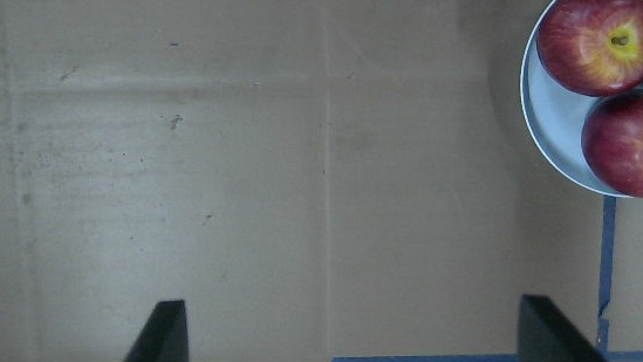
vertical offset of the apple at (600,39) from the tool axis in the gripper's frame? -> Up 8.8 centimetres
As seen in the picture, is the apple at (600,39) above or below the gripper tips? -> Above
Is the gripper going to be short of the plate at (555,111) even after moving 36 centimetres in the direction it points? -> No
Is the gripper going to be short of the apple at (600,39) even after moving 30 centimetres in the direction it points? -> No
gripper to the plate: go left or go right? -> Right
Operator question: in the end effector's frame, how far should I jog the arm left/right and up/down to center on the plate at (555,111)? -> Right 17.8 centimetres / up 3.4 centimetres
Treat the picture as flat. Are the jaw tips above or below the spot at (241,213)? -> Below
